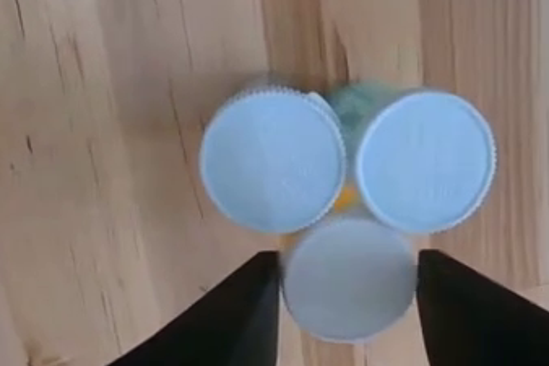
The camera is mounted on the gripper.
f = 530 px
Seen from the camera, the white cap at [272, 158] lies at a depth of 9.4 centimeters.
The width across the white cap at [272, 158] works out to 2.6 centimeters.
